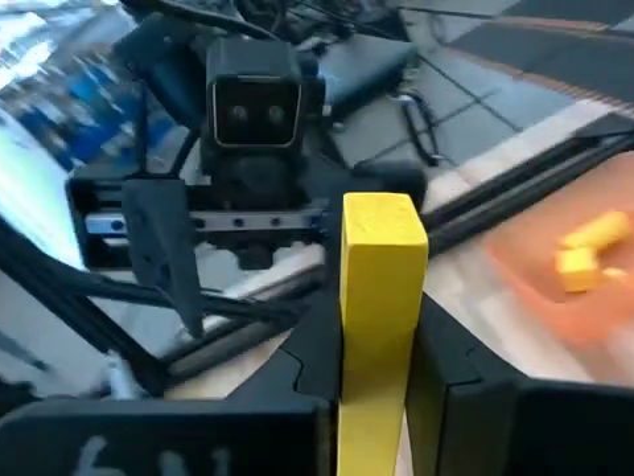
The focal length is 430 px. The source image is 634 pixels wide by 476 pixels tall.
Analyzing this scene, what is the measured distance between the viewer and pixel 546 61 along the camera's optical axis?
2.344 m

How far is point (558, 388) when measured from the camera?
0.038m

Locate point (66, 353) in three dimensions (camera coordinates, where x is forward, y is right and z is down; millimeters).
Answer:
(2523, -1493, 689)

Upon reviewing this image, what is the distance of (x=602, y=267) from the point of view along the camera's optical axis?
0.414 metres

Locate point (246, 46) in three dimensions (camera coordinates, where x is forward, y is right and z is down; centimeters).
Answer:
(20.6, -3.4, -9.2)

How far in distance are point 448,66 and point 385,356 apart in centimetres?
332.5

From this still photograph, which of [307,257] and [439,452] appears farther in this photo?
[307,257]

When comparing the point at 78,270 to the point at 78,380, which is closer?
the point at 78,270

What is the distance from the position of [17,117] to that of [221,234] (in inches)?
154.53

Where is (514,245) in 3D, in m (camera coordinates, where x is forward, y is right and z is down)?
(0.440, 0.205, 0.008)

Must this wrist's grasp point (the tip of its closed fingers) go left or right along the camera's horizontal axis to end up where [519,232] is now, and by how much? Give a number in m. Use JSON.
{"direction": "right", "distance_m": 0.202}

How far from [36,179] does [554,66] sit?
3566 millimetres

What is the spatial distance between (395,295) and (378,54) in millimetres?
871

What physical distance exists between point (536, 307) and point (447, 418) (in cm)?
40.0

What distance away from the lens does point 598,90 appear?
1.882 metres

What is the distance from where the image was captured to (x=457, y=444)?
5.7 centimetres

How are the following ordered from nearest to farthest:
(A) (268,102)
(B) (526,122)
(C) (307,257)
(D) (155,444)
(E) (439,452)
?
(D) (155,444)
(E) (439,452)
(A) (268,102)
(C) (307,257)
(B) (526,122)

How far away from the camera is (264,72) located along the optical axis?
0.642 feet

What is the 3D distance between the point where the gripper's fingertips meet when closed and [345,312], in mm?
29

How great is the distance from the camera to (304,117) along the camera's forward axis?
21.2 cm

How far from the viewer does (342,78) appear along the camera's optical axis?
0.842 m

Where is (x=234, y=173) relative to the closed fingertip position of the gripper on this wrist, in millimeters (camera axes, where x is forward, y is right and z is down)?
(113, -54, -52)

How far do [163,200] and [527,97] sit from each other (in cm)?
238.4

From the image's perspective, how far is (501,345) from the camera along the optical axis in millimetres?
414

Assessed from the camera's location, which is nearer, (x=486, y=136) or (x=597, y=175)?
(x=597, y=175)

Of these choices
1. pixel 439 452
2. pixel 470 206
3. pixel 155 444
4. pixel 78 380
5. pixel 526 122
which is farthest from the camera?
pixel 78 380

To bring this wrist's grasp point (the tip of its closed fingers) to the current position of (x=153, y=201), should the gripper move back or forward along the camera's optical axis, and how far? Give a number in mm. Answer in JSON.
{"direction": "forward", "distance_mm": 81}
